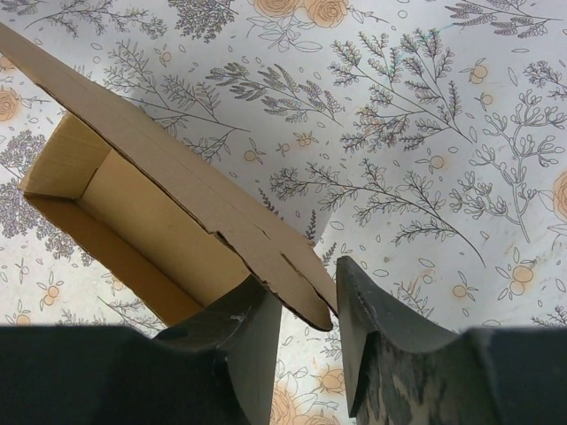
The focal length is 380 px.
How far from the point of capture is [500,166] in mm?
250

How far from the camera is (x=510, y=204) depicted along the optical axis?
0.247 m

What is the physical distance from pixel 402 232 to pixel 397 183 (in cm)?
3.4

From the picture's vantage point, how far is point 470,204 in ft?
0.829

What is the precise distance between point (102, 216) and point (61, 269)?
5.7cm

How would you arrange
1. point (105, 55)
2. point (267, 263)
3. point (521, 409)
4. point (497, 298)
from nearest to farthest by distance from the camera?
point (521, 409), point (267, 263), point (497, 298), point (105, 55)

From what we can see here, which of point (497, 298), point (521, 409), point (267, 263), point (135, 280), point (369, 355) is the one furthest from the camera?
point (135, 280)

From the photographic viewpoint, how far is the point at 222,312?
0.293 ft

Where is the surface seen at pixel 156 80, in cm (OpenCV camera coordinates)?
(-10.0, -10.5, 31.2)

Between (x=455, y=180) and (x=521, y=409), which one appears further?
(x=455, y=180)

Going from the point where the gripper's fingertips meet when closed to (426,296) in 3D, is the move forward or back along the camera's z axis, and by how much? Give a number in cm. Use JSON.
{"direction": "forward", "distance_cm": 10.7}

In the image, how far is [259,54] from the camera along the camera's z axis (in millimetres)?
294

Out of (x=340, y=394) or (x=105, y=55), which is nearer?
(x=340, y=394)

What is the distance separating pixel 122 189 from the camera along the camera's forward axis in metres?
0.310

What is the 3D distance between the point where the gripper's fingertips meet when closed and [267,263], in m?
0.025

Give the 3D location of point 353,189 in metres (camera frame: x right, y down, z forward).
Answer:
(0.051, -0.017, 0.272)

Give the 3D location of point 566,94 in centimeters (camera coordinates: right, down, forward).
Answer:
(19.1, -8.0, 24.3)

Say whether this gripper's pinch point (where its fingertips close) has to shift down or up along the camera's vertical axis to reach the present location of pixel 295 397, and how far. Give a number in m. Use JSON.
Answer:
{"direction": "down", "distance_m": 0.113}

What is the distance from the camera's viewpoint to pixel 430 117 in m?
0.262

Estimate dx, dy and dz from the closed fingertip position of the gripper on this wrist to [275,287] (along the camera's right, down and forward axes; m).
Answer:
(-0.012, 0.002, -0.036)

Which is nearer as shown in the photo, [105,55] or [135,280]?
[135,280]

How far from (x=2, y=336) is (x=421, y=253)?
0.254 meters

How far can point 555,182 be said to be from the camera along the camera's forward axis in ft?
0.791

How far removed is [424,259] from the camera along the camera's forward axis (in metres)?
0.257

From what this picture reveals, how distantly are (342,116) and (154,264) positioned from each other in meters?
0.180

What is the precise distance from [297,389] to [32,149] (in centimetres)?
29.0

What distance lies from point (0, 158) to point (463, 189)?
0.374m
